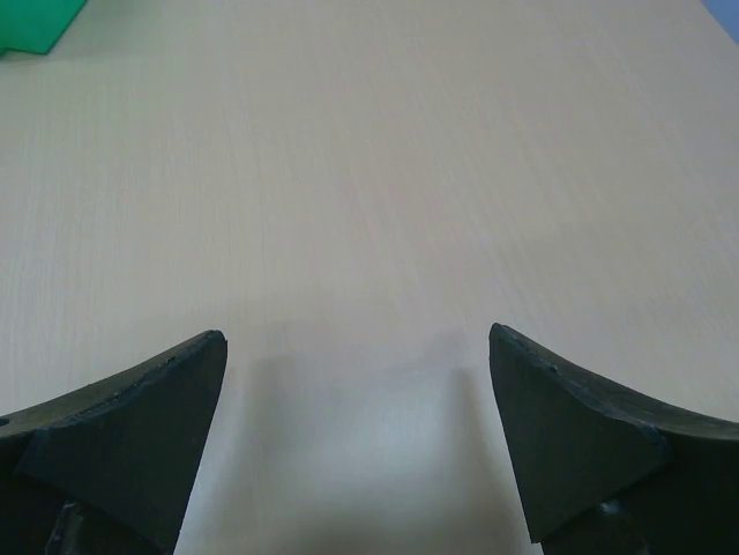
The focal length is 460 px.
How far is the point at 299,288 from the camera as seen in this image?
0.188 metres

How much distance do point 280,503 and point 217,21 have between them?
25.5 centimetres

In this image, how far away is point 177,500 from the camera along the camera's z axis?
0.113 m

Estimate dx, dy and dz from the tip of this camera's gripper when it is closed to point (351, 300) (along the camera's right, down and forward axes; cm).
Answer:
(-0.3, -1.1, 3.7)

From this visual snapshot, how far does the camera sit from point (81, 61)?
0.242m

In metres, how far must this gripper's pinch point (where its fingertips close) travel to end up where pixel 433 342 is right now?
0.042

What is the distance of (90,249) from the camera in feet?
0.632

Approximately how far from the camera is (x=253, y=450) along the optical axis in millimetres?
160

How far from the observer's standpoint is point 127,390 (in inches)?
3.66

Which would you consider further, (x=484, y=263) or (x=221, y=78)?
(x=221, y=78)

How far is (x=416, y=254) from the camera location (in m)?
0.196

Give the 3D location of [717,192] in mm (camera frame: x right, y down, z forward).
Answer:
(165, -42, 215)

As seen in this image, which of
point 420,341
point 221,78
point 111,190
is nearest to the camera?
point 420,341

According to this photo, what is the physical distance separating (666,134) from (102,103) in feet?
0.946

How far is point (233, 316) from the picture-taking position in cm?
18.2

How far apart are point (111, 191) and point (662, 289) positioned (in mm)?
247

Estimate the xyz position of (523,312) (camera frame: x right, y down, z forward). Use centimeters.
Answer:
(6.2, 1.3, 18.6)

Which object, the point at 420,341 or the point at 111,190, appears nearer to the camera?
the point at 420,341

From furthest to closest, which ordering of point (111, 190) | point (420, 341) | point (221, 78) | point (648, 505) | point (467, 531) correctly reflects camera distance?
point (221, 78) → point (111, 190) → point (420, 341) → point (467, 531) → point (648, 505)

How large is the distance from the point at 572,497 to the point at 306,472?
0.313 feet

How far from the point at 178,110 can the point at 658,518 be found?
0.246 m

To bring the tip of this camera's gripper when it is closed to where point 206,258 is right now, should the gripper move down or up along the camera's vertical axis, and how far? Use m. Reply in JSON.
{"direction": "up", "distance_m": 0.029}

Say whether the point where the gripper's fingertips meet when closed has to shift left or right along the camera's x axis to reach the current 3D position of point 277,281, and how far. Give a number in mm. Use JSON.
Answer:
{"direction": "left", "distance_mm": 34}

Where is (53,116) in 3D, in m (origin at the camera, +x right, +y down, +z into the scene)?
(-0.159, -0.082, 0.225)

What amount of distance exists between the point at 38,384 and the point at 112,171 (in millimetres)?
99

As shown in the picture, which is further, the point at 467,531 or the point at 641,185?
the point at 641,185

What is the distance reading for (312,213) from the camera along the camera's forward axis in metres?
0.204
